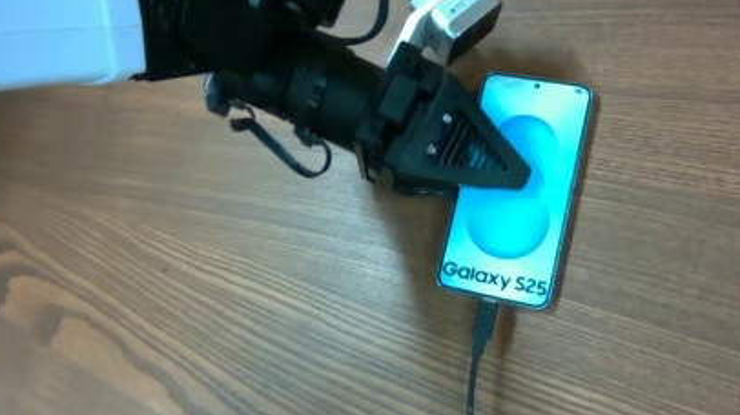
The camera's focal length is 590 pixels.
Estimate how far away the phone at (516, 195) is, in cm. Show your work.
True size ≈ 14.4 cm
Endpoints: (492, 299), (543, 81)
Size in the image = √((543 − 492)² + (299 − 81)²) = 224 px
Depth = focal length × true size / size in the image = 590 × 14.4 / 224 = 37.9 cm
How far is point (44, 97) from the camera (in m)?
0.735
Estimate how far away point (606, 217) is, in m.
0.353
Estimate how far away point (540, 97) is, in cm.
37.6
